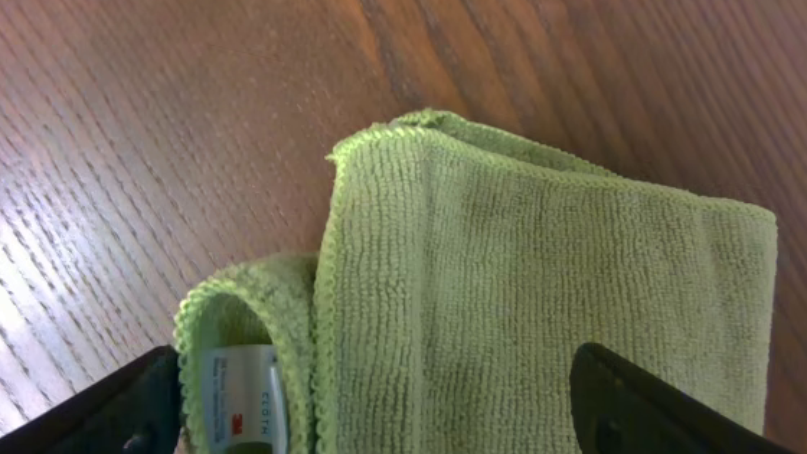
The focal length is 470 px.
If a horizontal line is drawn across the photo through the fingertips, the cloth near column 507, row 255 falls above it.
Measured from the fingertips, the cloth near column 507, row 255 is 69 millimeters away.
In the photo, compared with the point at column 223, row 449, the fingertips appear higher.
